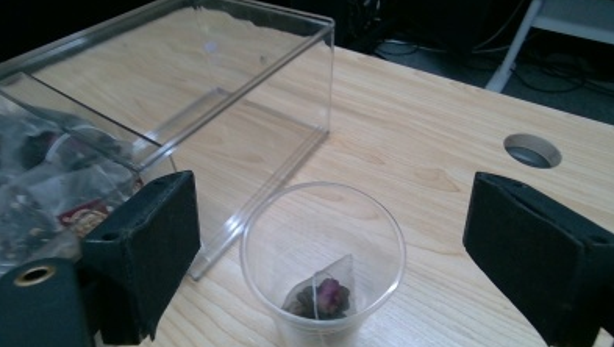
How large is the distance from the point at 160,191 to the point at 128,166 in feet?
0.286

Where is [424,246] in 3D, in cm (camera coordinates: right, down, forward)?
(8.7, 5.4, 25.1)

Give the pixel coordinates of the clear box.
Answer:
(207,85)

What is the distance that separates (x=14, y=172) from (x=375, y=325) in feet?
0.741

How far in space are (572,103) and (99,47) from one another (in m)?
1.809

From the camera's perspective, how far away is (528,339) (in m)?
0.206

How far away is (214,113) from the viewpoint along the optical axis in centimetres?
18.1

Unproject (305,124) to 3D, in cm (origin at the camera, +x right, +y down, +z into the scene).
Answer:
(-0.1, -4.1, 28.5)

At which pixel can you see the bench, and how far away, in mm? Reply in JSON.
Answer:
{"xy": [441, 171], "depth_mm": 305}

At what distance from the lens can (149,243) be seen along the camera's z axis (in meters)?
0.069

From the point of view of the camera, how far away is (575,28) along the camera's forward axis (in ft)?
4.392

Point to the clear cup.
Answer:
(322, 266)

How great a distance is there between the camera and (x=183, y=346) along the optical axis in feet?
0.662

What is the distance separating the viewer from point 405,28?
188.7 centimetres

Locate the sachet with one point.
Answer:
[325,294]

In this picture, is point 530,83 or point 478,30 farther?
point 530,83

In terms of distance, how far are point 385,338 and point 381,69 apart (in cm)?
32.5

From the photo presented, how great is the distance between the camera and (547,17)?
138.5 centimetres

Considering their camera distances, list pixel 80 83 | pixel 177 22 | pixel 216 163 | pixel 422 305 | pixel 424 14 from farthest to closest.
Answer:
pixel 424 14 > pixel 177 22 > pixel 80 83 > pixel 422 305 > pixel 216 163

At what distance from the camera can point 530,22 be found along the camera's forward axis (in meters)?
1.422

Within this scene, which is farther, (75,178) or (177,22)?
(177,22)
